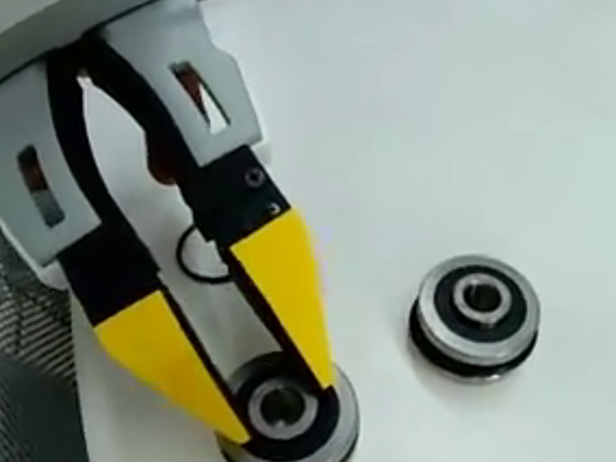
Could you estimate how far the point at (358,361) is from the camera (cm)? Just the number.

15.1

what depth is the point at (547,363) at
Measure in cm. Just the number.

13.9

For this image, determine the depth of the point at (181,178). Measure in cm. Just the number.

13.0

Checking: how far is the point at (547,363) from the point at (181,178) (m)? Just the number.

0.135

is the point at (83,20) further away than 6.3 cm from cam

Yes.

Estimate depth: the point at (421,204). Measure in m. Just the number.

0.200

